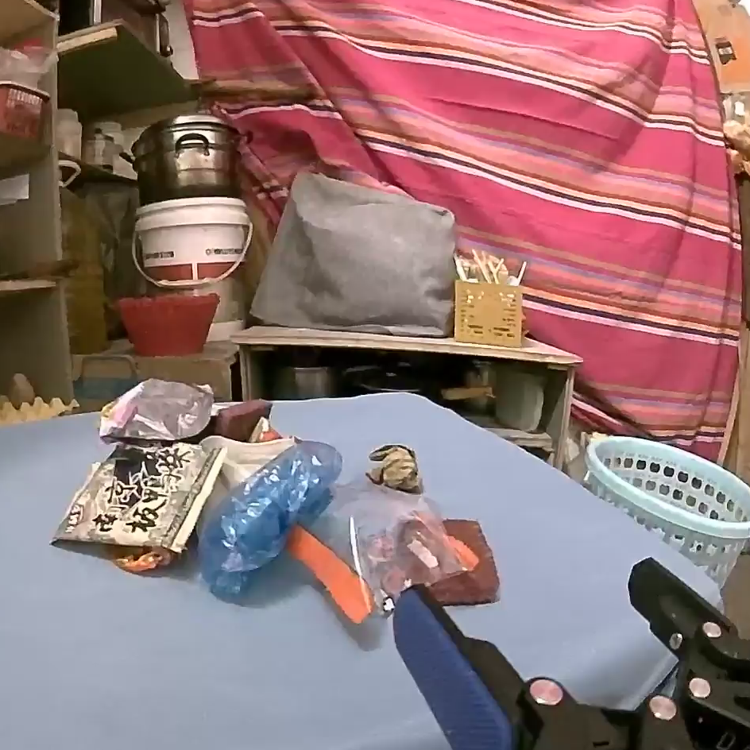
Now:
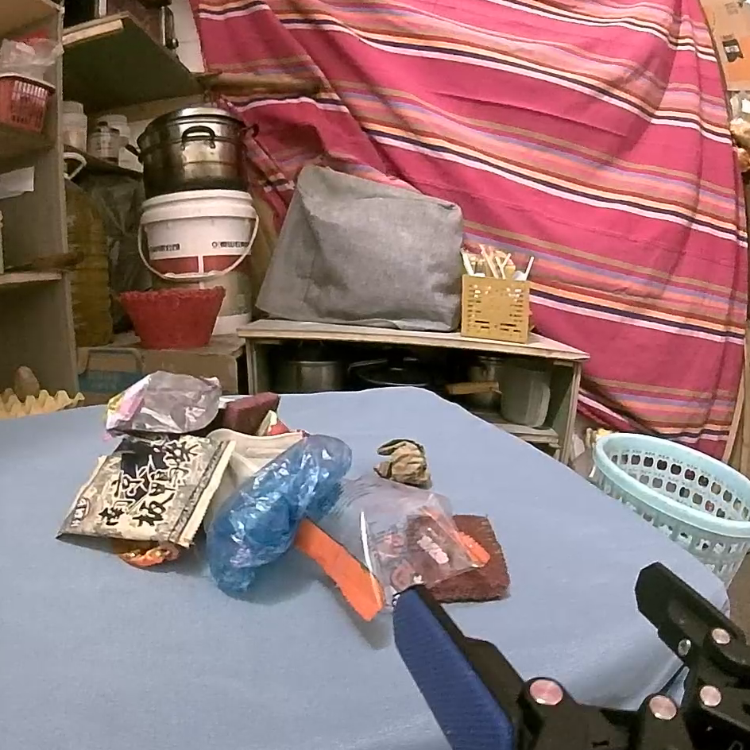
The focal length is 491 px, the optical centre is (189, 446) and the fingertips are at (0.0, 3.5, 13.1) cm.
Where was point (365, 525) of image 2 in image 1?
[355, 530]
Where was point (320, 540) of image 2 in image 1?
[311, 545]
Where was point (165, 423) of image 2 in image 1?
[158, 430]
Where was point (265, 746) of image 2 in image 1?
[260, 747]
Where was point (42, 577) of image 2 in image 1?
[37, 583]
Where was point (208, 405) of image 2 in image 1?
[201, 412]
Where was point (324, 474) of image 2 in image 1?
[314, 480]
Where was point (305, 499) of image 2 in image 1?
[296, 504]
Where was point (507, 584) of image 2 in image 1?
[497, 587]
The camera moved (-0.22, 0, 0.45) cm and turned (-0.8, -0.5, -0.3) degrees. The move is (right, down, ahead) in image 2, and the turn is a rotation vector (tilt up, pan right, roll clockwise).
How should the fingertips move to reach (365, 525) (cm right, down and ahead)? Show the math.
Same point in image 1: (355, 530)
Lens distortion: small
Corrected for the turn = (355, 530) rotated by (0.8, 0.5, 0.3) degrees = (359, 524)
Disparity in x = 359 - 365 = -6 px, too small to triangulate
Estimated depth: about 24.5 cm
Right of the camera: about 9.3 cm
Down from the camera: about 4.2 cm
Offset = (right, down, depth) - fingertips = (9.3, 4.2, 24.5) - (0.0, 3.5, 13.1) = (9.3, 0.7, 11.4) cm
Would closing now pinch that exact spot? no
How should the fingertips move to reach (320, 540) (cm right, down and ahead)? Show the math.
Same point in image 1: (311, 545)
Lens distortion: small
Corrected for the turn = (311, 545) rotated by (0.8, 0.5, 0.3) degrees = (315, 539)
Disparity in x = 315 - 320 = -5 px, too small to triangulate
Estimated depth: about 26.6 cm
Right of the camera: about 7.4 cm
Down from the camera: about 5.3 cm
Offset = (right, down, depth) - fingertips = (7.4, 5.3, 26.6) - (0.0, 3.5, 13.1) = (7.4, 1.8, 13.5) cm
Would closing now pinch that exact spot? no
